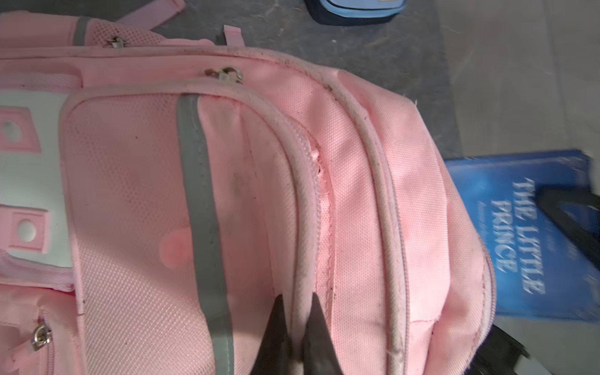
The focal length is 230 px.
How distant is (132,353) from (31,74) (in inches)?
6.47

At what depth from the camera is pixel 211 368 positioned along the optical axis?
11.4 centimetres

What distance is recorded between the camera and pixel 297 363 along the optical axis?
7.1 cm

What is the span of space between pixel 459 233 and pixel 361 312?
2.80 inches

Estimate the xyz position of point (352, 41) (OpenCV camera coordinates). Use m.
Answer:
(0.107, -0.278, 0.464)

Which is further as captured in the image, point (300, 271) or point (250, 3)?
point (250, 3)

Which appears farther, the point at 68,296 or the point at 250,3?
the point at 250,3

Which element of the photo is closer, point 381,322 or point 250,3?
point 381,322

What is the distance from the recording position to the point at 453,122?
62.0 cm

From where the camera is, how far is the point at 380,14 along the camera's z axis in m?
0.46

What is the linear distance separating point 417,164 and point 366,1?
1.502ft

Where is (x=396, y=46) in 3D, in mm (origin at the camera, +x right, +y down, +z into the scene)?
(220, -303, 525)

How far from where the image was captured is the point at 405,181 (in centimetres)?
11.5

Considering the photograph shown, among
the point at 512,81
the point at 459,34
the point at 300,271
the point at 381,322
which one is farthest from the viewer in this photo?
the point at 459,34

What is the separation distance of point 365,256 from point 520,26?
0.74 meters

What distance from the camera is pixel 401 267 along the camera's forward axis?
0.336 feet

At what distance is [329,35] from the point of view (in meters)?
0.44

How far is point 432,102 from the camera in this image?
581 mm

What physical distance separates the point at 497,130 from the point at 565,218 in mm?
524

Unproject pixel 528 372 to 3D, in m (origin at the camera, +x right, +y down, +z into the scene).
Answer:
(0.348, 0.262, 0.373)

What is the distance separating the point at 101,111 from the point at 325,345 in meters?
0.13

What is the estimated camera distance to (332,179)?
0.333 ft

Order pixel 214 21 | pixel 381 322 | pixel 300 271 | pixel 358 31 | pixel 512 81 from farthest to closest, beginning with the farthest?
pixel 512 81 > pixel 358 31 > pixel 214 21 > pixel 381 322 > pixel 300 271
